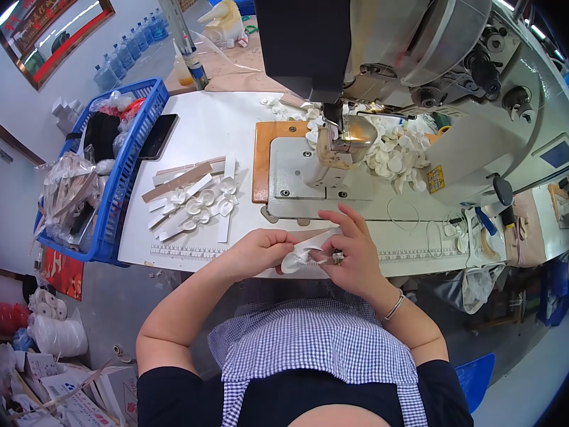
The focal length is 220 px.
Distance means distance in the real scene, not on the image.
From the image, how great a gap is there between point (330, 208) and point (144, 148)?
50.0 cm

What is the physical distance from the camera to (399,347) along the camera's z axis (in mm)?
221

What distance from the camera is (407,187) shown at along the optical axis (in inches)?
16.76

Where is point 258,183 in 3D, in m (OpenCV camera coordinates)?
(-0.053, -0.060, 0.435)

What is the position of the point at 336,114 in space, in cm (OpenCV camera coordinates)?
(6.2, -11.6, 23.3)

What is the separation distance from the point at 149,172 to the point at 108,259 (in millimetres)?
247

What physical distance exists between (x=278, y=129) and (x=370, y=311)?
1.340ft

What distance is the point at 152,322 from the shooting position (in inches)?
10.27

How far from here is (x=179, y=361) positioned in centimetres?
22.0

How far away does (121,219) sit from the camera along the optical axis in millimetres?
446

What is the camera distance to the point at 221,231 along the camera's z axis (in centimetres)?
41.1

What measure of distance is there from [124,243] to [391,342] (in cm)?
55.2

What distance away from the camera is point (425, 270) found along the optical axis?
1.213 feet

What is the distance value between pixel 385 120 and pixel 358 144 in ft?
0.90

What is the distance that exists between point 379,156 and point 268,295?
406 mm

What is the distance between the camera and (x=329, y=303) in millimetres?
402

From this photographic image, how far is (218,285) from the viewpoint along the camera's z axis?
27.8 centimetres

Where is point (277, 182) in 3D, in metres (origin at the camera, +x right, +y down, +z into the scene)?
(-0.014, -0.061, 0.426)
